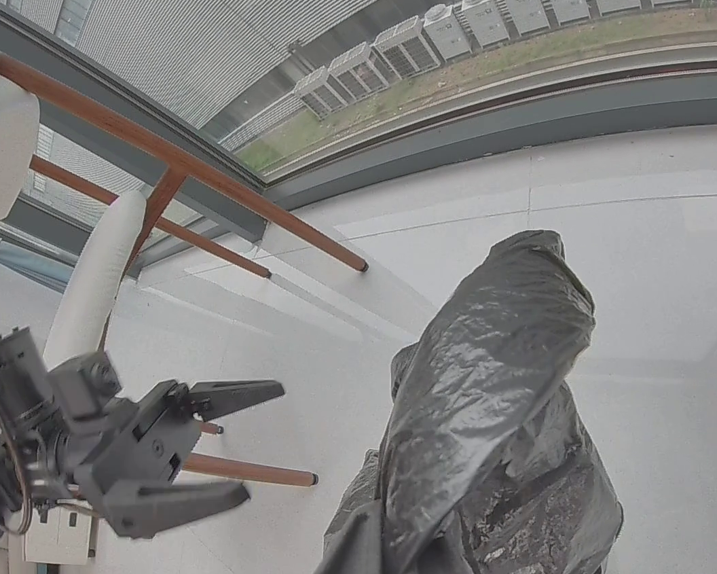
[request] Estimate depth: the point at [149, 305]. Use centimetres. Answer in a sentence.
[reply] In this image, the depth of the point at [149, 305] is roughly 159.8 centimeters.
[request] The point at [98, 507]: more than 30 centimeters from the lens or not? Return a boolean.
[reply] false
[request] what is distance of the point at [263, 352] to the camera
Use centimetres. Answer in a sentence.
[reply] The image puts the point at [263, 352] at a depth of 81.4 centimeters.
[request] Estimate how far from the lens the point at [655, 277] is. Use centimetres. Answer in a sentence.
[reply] The camera's distance to the point at [655, 277] comes out to 34.7 centimeters.
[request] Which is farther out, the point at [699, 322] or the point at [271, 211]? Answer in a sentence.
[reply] For the point at [699, 322] versus the point at [271, 211], the deeper object is the point at [271, 211].
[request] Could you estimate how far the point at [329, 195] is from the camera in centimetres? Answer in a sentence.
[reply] The camera's distance to the point at [329, 195] comes out to 86.4 centimeters.
